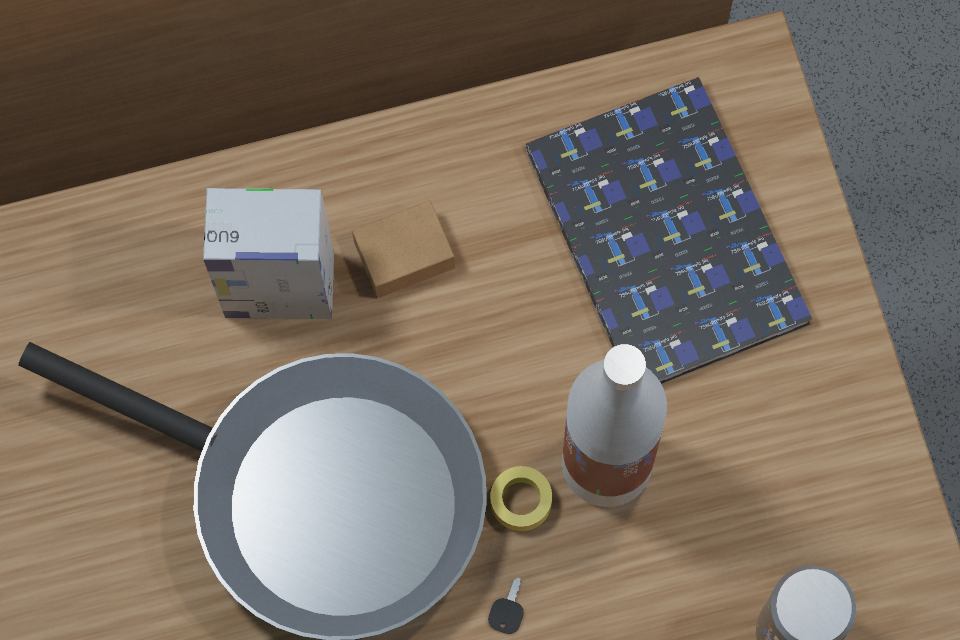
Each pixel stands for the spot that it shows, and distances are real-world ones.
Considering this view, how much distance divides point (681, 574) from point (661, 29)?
0.658m

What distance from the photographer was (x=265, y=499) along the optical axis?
2.010m

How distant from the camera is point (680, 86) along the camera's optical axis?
82.70 inches

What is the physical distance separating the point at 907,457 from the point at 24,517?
0.740m

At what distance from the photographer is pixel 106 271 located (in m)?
2.074

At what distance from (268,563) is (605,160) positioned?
451mm

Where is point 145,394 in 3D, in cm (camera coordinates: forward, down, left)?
(204.1, 6.3, 28.3)

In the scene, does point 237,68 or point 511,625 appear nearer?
point 511,625

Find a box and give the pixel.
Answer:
(403, 249)

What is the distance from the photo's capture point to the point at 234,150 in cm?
210.5

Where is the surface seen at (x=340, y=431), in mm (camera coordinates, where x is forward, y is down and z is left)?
(2026, 94, 117)

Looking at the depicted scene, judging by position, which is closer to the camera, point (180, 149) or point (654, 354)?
point (654, 354)

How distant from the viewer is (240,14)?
213.0 centimetres

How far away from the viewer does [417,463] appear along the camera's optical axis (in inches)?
79.43

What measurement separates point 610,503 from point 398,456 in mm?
182

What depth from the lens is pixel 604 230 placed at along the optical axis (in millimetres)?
2062

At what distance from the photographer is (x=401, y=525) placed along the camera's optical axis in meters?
2.002

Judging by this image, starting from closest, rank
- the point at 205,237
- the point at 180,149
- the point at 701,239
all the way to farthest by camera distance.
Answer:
the point at 205,237 < the point at 701,239 < the point at 180,149
